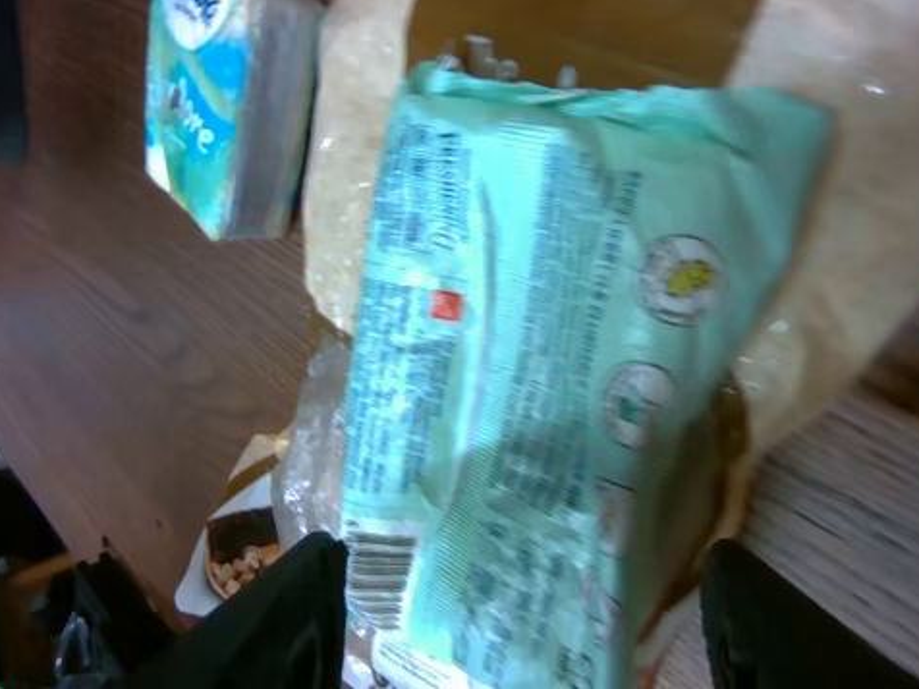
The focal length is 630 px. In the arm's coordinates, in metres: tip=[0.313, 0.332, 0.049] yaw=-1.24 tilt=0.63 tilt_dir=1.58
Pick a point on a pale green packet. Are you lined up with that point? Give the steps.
Pale green packet: pixel (585, 213)
Where the gripper would land, going straight down: (577, 535)
Error right in the image ≈ -0.004 m
Error up in the image ≈ 0.052 m
Image right, in the arm's axes = (cos(yaw), sin(yaw)) = (cos(-1.24), sin(-1.24)) = (0.325, -0.946)
Image up, in the arm's axes = (-sin(yaw), cos(yaw)) = (0.946, 0.325)
Move = error right · image right + error up · image up = -0.004 · (0.325, -0.946) + 0.052 · (0.946, 0.325) = (0.048, 0.021) m
Goal = tip + move = (0.313, 0.332) + (0.048, 0.021) = (0.361, 0.353) m
Length of the move = √(0.048² + 0.021²) = 0.052 m
Lined up (within 0.02 m)? 0.052 ≥ 0.02, so no
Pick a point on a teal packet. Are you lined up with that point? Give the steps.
Teal packet: pixel (232, 41)
Where the gripper would land, going straight down: (577, 535)
Error right in the image ≈ -0.119 m
Error up in the image ≈ 0.093 m
Image right, in the arm's axes = (cos(yaw), sin(yaw)) = (cos(-1.24), sin(-1.24)) = (0.325, -0.946)
Image up, in the arm's axes = (-sin(yaw), cos(yaw)) = (0.946, 0.325)
Move = error right · image right + error up · image up = -0.119 · (0.325, -0.946) + 0.093 · (0.946, 0.325) = (0.049, 0.143) m
Goal = tip + move = (0.313, 0.332) + (0.049, 0.143) = (0.362, 0.475) m
Length of the move = √(0.049² + 0.143²) = 0.151 m
Lined up (within 0.02 m)? 0.151 ≥ 0.02, so no
